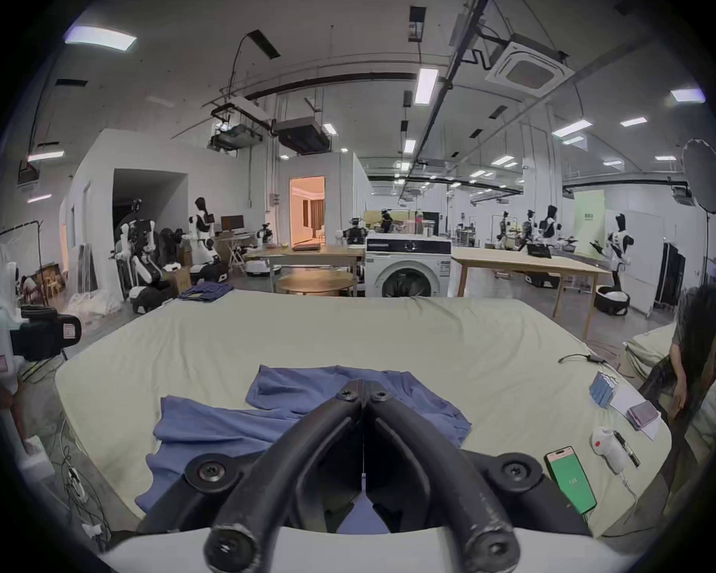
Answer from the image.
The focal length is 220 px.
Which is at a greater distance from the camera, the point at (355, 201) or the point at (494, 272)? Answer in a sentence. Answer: It's the point at (355, 201).
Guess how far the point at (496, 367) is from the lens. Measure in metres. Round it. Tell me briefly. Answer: Approximately 0.5 metres.
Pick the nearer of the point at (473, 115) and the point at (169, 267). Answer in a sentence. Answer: The point at (169, 267) is in front.
